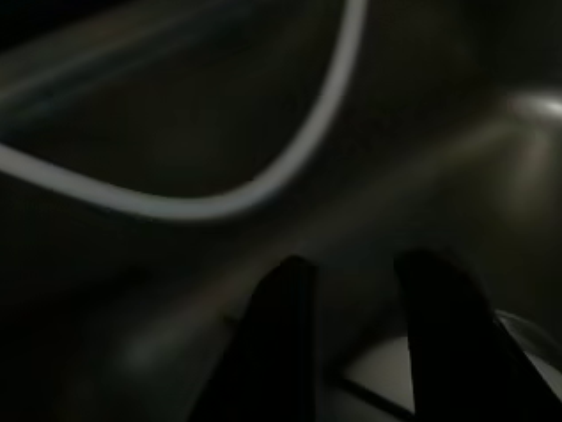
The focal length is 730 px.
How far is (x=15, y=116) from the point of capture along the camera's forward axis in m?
0.32

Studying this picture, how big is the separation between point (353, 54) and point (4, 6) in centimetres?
18.2

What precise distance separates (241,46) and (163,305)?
0.17 m

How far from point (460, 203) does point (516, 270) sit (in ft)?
0.21

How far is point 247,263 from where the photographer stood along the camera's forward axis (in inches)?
18.65

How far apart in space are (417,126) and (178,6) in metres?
0.24

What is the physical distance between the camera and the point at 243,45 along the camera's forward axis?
1.244 feet

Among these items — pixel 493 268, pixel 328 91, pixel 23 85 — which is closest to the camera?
pixel 23 85

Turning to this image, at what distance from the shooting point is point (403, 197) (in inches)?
20.82

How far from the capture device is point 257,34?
0.38m

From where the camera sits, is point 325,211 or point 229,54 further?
point 325,211

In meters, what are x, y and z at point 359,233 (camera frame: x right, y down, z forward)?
(0.054, 0.015, 0.509)

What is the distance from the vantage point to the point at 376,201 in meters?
0.52

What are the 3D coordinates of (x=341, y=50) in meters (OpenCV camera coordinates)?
(0.033, -0.089, 0.399)

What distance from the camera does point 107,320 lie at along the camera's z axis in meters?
0.42

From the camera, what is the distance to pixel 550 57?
54.5cm

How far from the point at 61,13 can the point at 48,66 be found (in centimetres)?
2.6

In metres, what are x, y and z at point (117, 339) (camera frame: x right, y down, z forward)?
(-0.096, 0.075, 0.428)

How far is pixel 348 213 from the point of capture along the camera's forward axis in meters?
0.51

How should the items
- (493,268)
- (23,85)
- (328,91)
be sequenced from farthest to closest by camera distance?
1. (493,268)
2. (328,91)
3. (23,85)

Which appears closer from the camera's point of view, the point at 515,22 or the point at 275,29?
the point at 275,29

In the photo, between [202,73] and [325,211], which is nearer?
[202,73]

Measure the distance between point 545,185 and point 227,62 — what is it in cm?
28.8
